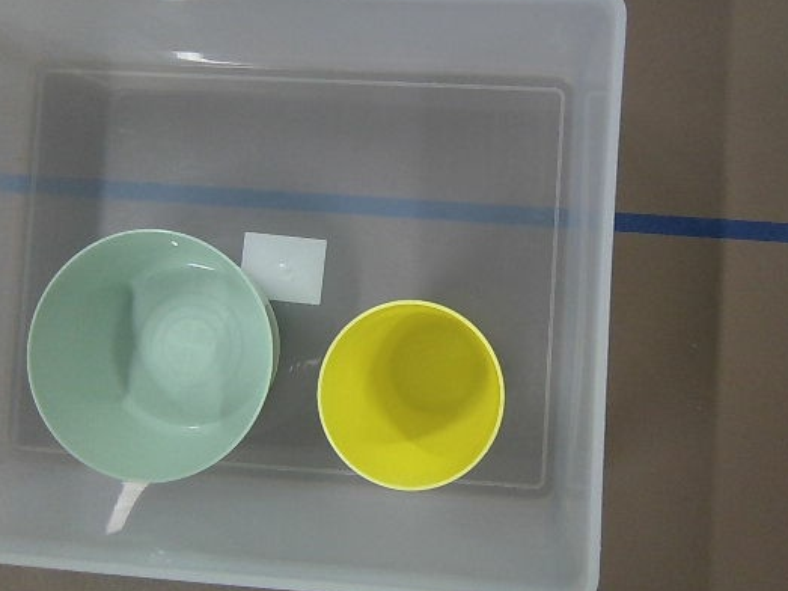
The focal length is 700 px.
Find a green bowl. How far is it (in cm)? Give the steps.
Pixel: (145, 353)
Opposite edges: (48, 284), (249, 428)
Apparent size = sqrt((249 - 48)**2 + (428 - 284)**2) = 247 px
Real size ~ 12.1 cm
Distance from the camera = focal length * real size / apparent size = 700 * 12.1 / 247 = 34.3 cm
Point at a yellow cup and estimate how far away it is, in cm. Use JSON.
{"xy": [410, 397], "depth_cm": 35.8}
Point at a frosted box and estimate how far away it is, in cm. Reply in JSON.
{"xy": [607, 184], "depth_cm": 26.5}
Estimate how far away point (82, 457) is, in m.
0.338
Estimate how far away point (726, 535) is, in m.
0.354
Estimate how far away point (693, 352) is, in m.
0.359
